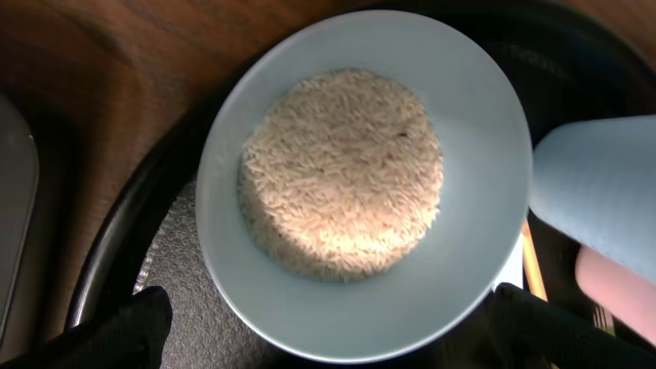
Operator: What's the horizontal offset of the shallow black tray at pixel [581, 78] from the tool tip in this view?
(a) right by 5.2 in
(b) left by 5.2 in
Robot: (a)
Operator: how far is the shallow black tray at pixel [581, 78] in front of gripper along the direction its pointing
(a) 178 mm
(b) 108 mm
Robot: (b)
